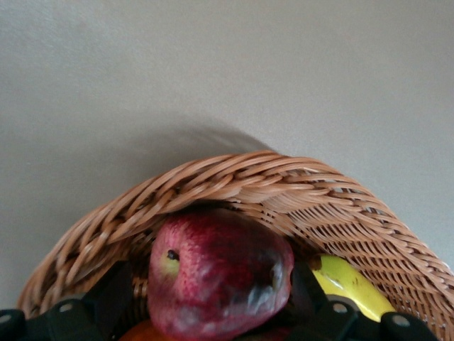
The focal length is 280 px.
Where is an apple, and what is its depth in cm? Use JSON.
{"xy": [221, 268], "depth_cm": 12.7}
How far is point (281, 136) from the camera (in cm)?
20.0
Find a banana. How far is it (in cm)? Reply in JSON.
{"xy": [338, 277], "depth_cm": 18.1}
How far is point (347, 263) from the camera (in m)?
0.193
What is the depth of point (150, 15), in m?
0.163
